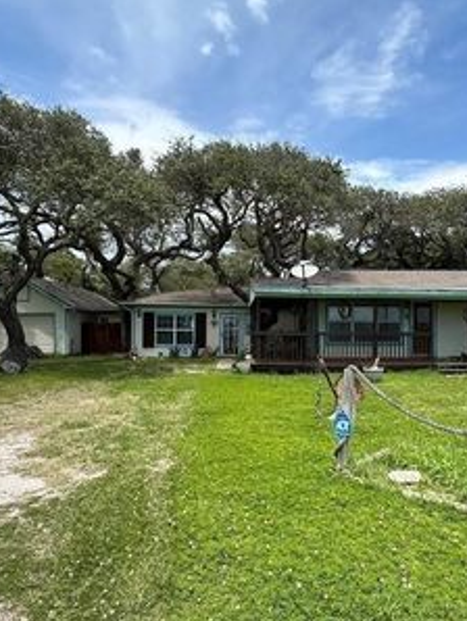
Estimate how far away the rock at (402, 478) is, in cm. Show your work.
Edge pixels: (387, 478), (423, 478)
Actual span ≈ 35.1 cm
Span in the image = 423 − 387 = 36 px
Focal length ≈ 530 px
Depth = focal length × actual span ÷ span in the image = 530 × 35.1 ÷ 36 = 516.8 cm
